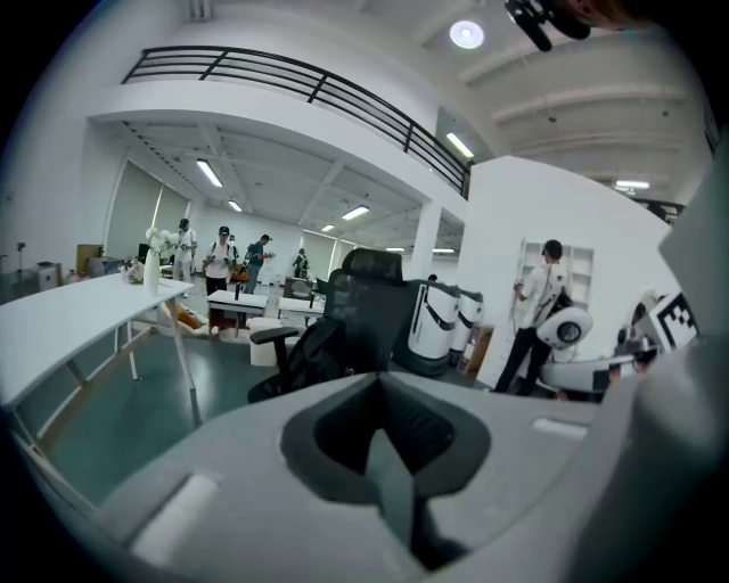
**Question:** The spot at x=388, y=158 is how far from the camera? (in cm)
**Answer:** I'd say 190.5 cm.

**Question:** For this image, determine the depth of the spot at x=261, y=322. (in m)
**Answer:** 1.324 m from the camera.

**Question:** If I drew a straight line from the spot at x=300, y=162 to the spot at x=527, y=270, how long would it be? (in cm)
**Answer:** Somewhere around 375.8 cm.

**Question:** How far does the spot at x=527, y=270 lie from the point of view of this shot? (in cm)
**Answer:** It's roughly 186.8 cm from the lens.

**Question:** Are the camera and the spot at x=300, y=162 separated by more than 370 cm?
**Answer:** nope

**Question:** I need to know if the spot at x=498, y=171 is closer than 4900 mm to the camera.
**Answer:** yep

